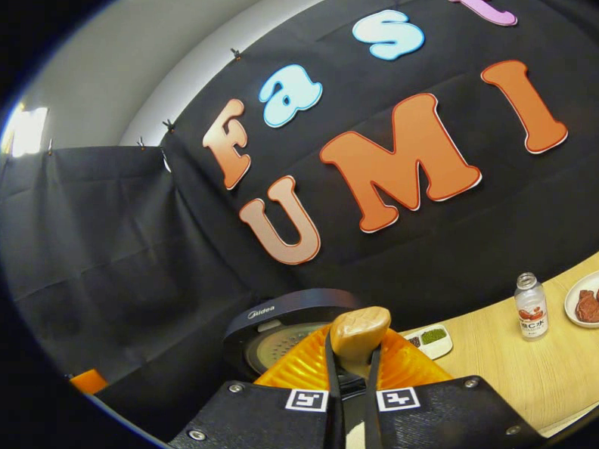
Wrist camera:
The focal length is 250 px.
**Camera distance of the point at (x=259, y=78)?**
73.4cm from the camera.

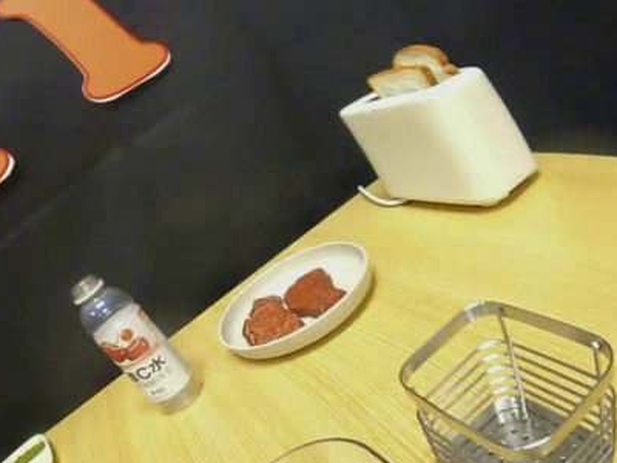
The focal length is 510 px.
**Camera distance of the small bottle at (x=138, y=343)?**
47.9cm from the camera.

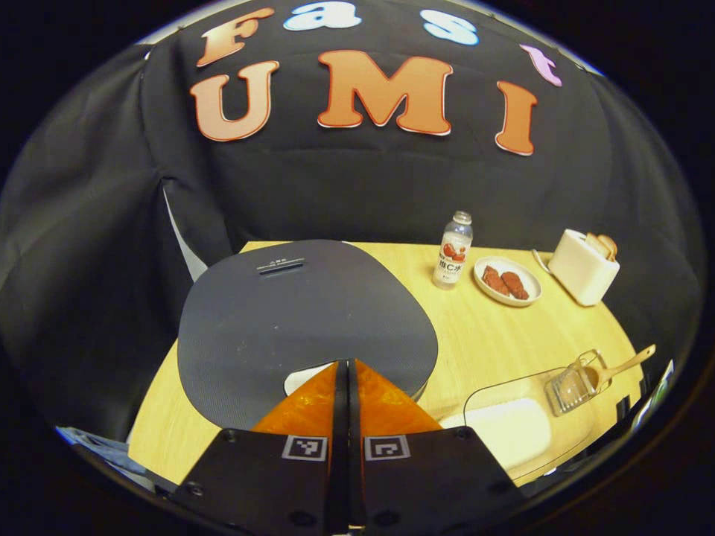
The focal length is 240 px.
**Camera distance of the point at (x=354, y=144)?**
51.7cm from the camera.

